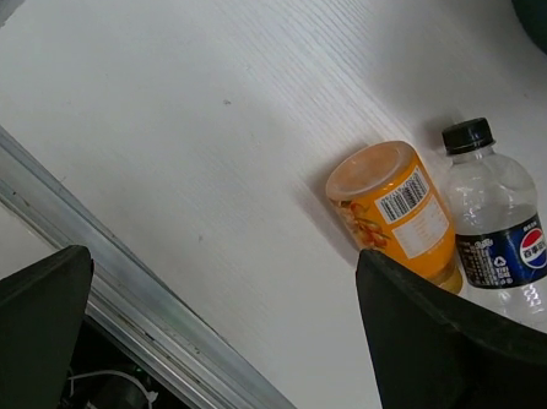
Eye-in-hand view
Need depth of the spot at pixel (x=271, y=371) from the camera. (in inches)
The camera is 15.4 inches from the spot at pixel (x=271, y=371).
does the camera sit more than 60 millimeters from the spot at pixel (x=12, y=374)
Yes
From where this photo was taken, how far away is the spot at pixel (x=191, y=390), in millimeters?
Estimated at 386 millimeters.
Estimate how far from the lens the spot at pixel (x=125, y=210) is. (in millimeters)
I'd say 361 millimeters.
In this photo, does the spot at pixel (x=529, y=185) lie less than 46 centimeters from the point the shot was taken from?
Yes
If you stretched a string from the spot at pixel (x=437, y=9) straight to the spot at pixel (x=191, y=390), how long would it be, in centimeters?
Best guess: 34.4 centimeters.
